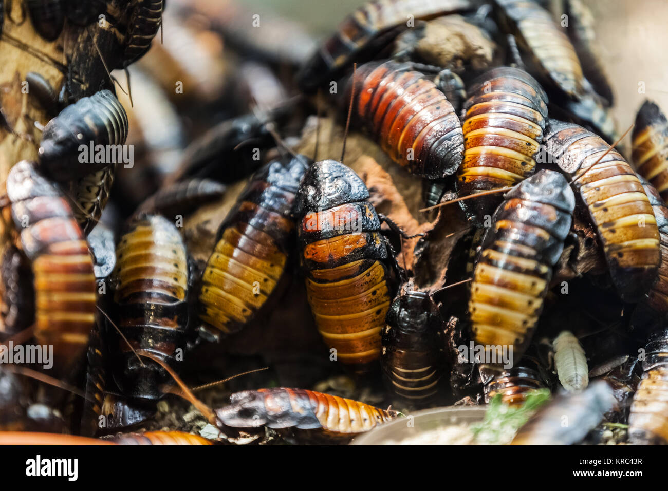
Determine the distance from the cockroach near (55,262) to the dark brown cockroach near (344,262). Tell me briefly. They're about 3.0 inches apart.
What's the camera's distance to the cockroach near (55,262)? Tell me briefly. About 5.5 inches.
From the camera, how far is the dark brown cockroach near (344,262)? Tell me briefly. Depth: 6.8 inches.
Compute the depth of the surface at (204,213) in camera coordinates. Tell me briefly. Around 8.3 inches.
